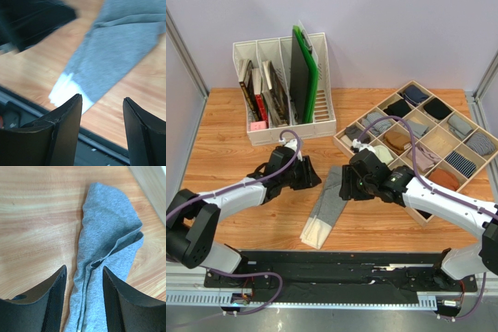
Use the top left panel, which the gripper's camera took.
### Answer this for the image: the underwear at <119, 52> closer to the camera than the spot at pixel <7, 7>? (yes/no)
No.

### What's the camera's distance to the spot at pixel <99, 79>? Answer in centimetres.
About 27.3 cm.

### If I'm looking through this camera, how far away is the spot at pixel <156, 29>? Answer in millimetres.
About 205 mm.

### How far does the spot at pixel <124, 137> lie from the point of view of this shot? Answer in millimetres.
About 278 mm.

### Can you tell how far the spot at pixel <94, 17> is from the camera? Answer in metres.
About 0.248 m.

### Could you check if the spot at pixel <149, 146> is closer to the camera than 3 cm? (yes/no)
No.

